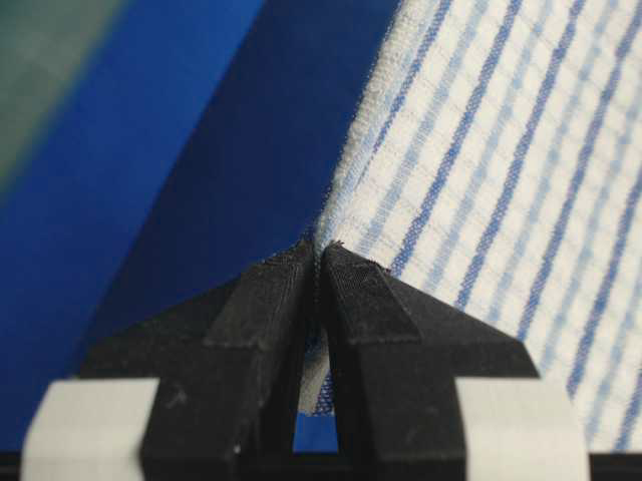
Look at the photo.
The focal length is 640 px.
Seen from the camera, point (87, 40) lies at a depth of 24.8 cm.
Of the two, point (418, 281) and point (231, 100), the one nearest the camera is point (418, 281).
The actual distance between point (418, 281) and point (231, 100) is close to 9.8 cm.
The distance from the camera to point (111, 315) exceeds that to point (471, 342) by 13.8 cm.
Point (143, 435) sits 6.7 cm from the camera.
